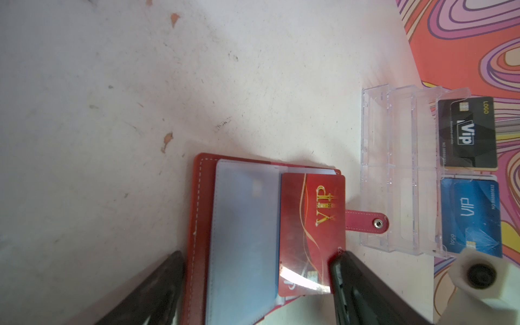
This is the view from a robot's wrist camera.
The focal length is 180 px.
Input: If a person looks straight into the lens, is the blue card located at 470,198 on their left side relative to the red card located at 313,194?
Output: yes
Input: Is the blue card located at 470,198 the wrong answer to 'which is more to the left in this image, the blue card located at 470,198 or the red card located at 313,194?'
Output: yes
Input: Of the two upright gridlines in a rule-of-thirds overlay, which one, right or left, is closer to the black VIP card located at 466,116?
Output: right
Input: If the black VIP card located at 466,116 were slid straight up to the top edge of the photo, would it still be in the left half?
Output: no
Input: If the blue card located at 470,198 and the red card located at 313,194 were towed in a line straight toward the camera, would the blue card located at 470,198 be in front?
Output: no
